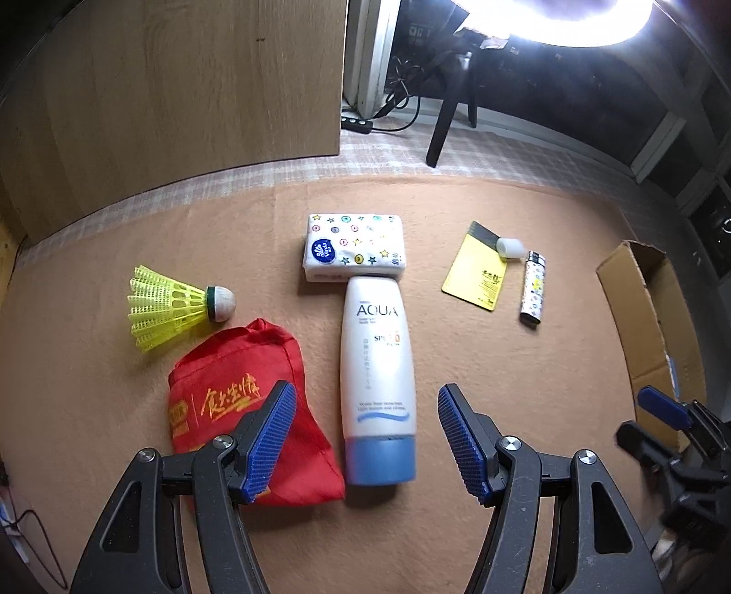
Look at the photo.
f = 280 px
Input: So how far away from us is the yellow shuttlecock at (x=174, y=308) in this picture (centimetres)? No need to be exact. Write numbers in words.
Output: nineteen centimetres
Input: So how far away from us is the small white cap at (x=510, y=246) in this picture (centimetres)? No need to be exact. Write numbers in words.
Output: twenty-eight centimetres
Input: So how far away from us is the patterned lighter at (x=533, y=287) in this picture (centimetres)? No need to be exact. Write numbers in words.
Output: twenty-six centimetres
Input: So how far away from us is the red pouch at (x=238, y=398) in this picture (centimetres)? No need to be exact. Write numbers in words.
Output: fifteen centimetres
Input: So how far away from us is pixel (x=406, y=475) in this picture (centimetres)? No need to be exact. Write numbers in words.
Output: seventeen centimetres
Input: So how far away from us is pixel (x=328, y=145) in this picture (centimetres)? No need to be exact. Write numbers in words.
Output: thirty-three centimetres
